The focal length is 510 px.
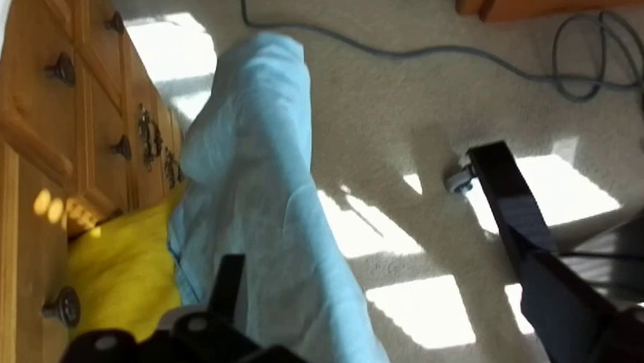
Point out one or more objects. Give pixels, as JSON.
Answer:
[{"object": "floor cable", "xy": [400, 55]}]

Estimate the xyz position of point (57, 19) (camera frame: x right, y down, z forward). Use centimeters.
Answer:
(-26.2, -16.0, 50.2)

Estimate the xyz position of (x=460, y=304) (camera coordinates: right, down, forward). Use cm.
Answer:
(26.6, 23.8, 99.9)

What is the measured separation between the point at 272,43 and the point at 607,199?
38.62 inches

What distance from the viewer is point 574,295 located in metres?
0.133

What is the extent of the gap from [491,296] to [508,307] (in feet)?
0.116

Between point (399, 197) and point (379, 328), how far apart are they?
0.273 meters

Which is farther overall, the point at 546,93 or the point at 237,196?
the point at 546,93

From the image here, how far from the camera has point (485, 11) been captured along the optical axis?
1253 millimetres

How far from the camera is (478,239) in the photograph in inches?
41.30

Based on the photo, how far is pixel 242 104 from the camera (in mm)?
287

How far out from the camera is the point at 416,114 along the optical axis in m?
1.168

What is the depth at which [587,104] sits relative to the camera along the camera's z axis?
46.24 inches

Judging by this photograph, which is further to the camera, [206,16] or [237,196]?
[206,16]

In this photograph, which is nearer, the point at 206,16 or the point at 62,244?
the point at 62,244

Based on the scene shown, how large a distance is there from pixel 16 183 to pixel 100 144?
226 mm

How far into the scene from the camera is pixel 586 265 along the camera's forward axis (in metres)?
0.799

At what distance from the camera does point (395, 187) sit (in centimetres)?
109.6
